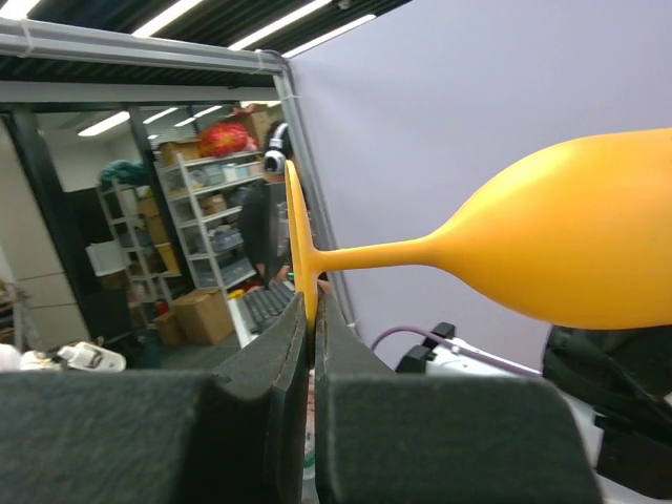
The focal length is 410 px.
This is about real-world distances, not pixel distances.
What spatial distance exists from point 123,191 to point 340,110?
4023 millimetres

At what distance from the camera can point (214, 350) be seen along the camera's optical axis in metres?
3.988

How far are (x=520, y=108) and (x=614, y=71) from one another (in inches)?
5.16

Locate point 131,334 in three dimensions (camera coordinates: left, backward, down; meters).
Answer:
(1.812, -3.657, 0.766)

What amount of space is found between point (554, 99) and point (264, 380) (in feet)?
2.347

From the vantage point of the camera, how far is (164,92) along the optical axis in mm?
4320

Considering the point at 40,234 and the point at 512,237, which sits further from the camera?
the point at 40,234

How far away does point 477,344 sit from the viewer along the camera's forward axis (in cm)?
82.8

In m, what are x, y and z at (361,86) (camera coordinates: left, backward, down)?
(-0.056, -0.788, -0.315)

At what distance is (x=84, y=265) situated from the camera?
3.803 metres

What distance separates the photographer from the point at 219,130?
427.7 cm

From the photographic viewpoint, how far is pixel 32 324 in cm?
389.2

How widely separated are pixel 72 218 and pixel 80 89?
1.189 metres

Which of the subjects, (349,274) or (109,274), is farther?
(109,274)

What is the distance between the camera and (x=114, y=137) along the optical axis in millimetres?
4203

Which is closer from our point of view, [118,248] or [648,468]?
[648,468]

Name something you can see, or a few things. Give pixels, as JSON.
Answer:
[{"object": "orange wine glass", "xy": [588, 235]}]

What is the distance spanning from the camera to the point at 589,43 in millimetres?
591
